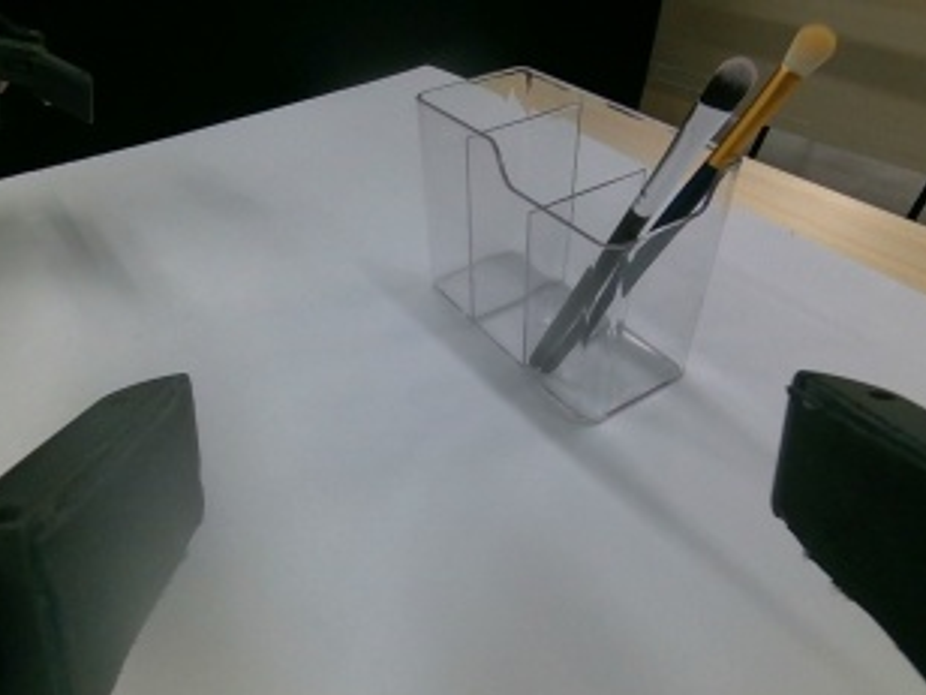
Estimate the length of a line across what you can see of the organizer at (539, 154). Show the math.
Actual span ≈ 13.0 cm
Edge pixels: (428, 208), (706, 286)
Span in the image = sqrt((706 - 428)^2 + (286 - 208)^2) = 289 px
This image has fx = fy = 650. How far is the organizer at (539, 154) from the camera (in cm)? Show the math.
Depth = focal length * actual span / span in the image = 650 * 13.0 / 289 = 29.2 cm
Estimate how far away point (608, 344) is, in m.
0.239
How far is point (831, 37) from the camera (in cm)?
19.6
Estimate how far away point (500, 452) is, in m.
0.258
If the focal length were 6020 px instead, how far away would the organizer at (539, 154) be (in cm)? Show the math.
Depth = focal length * actual span / span in the image = 6020 * 13.0 / 289 = 270.8 cm
